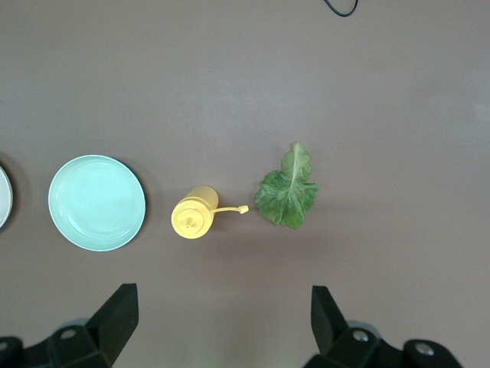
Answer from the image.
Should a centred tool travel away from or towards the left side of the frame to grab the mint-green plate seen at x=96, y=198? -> towards
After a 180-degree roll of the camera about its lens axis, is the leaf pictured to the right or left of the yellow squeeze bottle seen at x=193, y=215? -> left
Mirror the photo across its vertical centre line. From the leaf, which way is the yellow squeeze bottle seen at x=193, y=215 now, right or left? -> right
